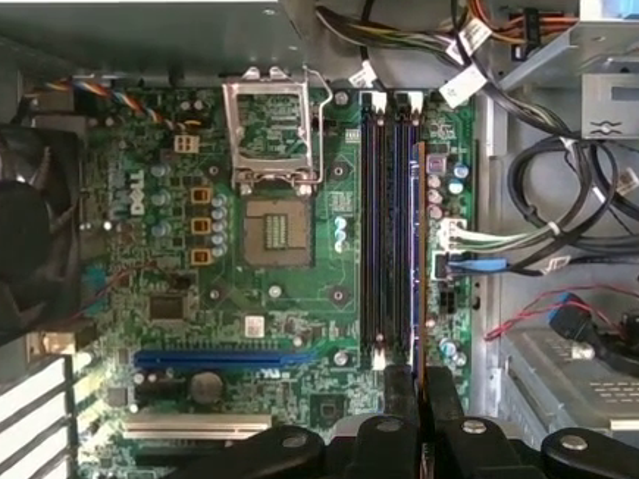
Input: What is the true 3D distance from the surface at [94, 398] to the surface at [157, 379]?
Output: They're about 4.3 cm apart.
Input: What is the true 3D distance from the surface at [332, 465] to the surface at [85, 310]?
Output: They're about 29.5 cm apart.
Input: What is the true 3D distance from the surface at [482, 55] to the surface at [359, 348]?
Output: They're about 19.0 cm apart.
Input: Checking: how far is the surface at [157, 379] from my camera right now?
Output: I'd estimate 37.0 cm.
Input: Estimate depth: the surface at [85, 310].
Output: The camera is 36.9 cm from the surface at [85, 310].
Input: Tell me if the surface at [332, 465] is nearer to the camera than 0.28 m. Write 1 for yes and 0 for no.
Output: 1
